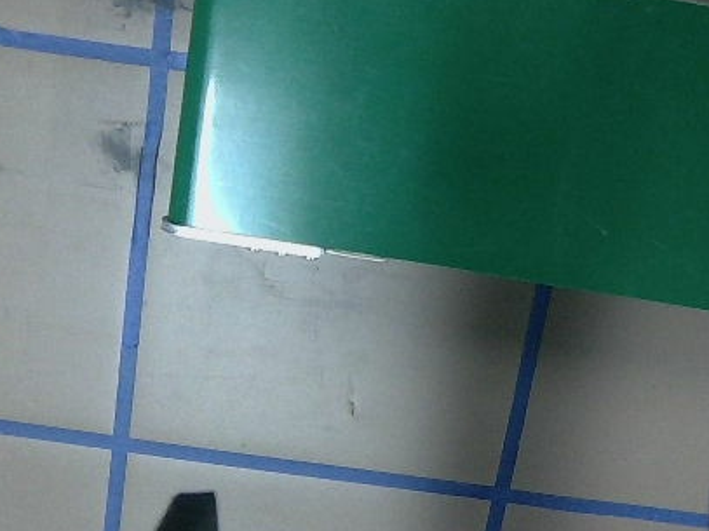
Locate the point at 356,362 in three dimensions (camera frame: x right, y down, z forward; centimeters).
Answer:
(0.1, 5.9, 49.9)

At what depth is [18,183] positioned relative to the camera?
47.4cm

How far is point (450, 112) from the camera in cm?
39.1

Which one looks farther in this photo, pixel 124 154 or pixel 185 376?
pixel 185 376

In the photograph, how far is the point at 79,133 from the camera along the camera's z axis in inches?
18.33

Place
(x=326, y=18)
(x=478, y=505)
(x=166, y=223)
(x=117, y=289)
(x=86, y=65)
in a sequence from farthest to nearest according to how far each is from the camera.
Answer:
(x=478, y=505) > (x=117, y=289) > (x=86, y=65) > (x=166, y=223) > (x=326, y=18)

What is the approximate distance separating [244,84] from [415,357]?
201mm

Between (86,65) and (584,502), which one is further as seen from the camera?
(584,502)

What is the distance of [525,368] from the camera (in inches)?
19.58

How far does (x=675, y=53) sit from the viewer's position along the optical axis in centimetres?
38.1

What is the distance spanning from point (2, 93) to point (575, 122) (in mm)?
317

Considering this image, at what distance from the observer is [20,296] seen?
49.3cm

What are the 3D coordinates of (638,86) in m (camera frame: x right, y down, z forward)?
(0.140, -0.088, 0.385)

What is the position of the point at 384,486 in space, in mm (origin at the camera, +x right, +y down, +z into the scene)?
(19, 140, 521)

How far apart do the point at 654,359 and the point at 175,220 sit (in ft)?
0.980

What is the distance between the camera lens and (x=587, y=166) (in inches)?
15.58

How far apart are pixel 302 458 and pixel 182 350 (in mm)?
101

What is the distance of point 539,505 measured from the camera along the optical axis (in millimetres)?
522

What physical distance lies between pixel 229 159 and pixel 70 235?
0.451ft

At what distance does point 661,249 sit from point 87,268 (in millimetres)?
325

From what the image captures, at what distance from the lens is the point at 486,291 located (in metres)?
0.484

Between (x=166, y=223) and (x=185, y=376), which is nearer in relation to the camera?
(x=166, y=223)

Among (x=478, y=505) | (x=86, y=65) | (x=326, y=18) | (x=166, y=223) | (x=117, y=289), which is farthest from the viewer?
(x=478, y=505)
